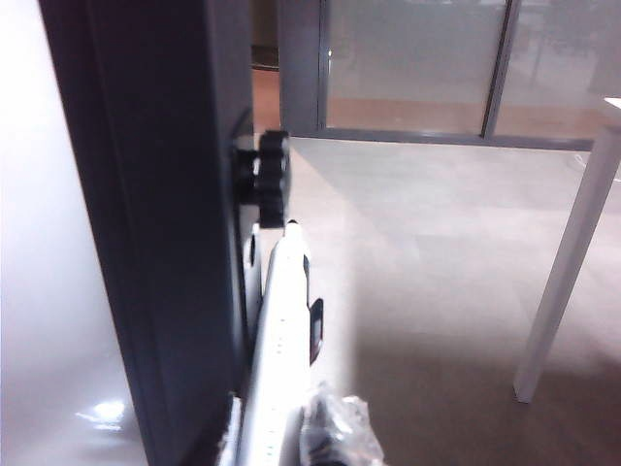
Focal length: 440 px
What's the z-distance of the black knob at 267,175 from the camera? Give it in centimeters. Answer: Around 10.3 centimeters
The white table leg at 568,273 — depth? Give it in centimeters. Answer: Around 98.0 centimeters
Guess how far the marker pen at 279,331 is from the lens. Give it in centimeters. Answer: Around 12.0 centimeters
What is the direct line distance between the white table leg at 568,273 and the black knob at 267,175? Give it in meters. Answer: Around 1.050 meters
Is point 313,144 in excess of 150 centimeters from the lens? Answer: Yes
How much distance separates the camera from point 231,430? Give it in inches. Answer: Around 3.3 inches
